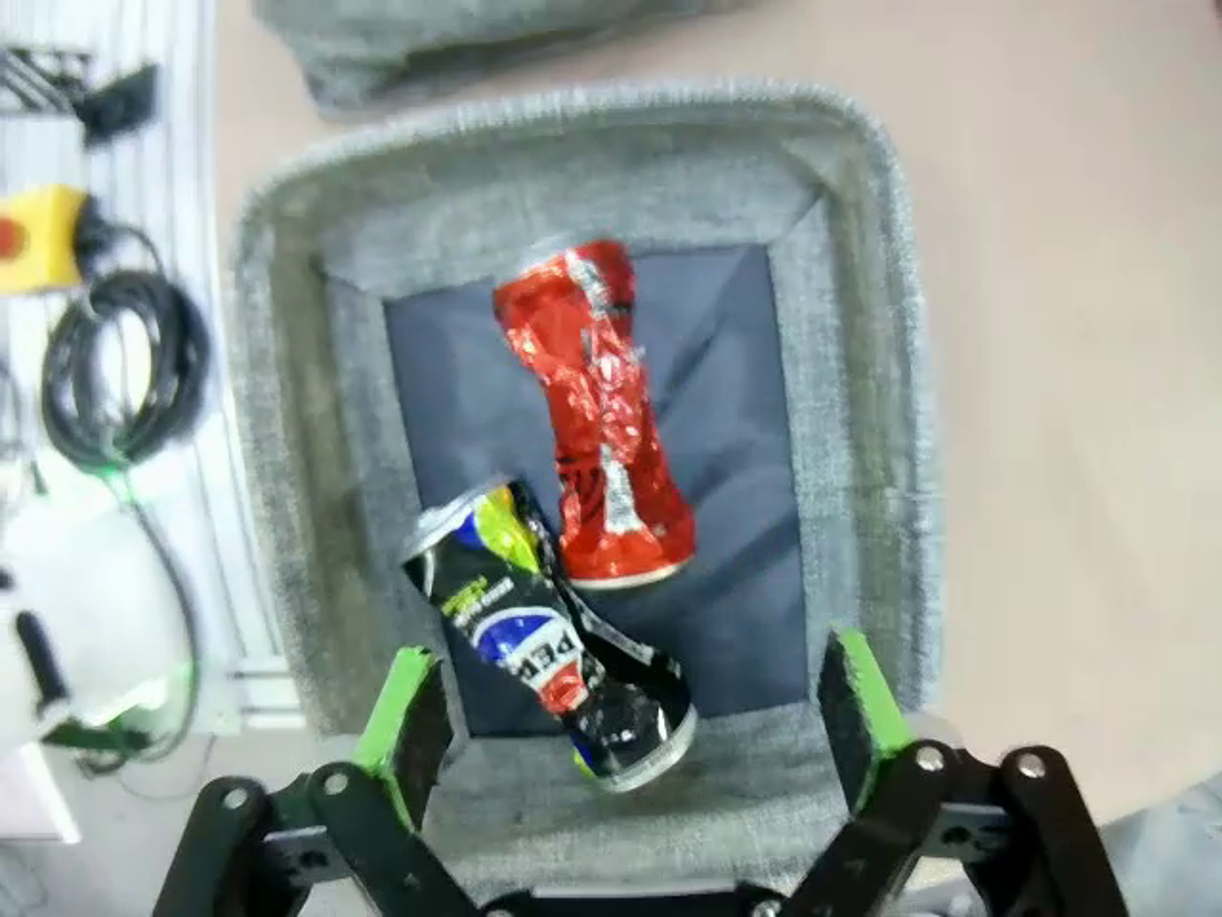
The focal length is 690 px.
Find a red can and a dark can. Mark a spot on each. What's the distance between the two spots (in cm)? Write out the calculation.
Red can: pixel (602, 409), depth ≈ 25.2 cm
Dark can: pixel (556, 652), depth ≈ 25.2 cm
Difference across the image ≈ 9.1 cm
Depth difference = 25.2 - 25.2 = 0.0 cm
Distance = √(difference across the image² + depth difference²) = √(9.1² + 0.0²) = 9.1 cm
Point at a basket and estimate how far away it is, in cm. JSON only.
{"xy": [289, 383], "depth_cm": 23.0}
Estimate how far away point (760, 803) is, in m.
0.268
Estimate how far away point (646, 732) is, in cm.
25.2
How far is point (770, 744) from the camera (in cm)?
29.5
